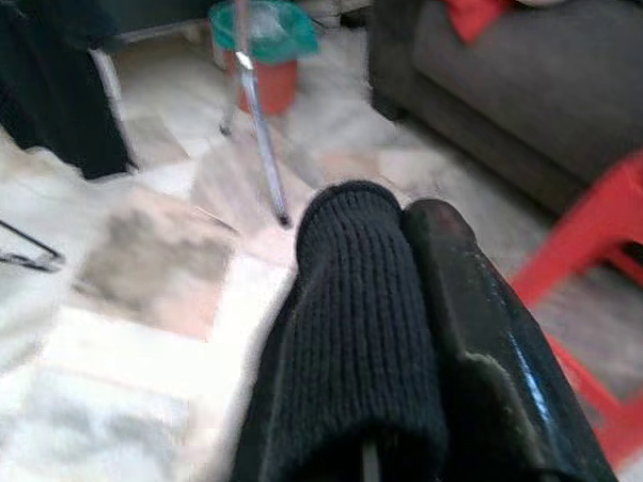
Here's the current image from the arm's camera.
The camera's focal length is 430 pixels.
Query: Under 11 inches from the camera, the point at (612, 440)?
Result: No.
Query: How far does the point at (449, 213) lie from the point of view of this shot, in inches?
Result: About 3.2 inches.
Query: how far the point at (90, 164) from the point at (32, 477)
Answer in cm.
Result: About 52.5 centimeters.
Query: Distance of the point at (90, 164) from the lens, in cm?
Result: About 80.8 centimeters.
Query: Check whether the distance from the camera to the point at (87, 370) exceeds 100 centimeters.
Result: No.
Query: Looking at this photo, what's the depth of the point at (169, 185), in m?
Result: About 1.090 meters.
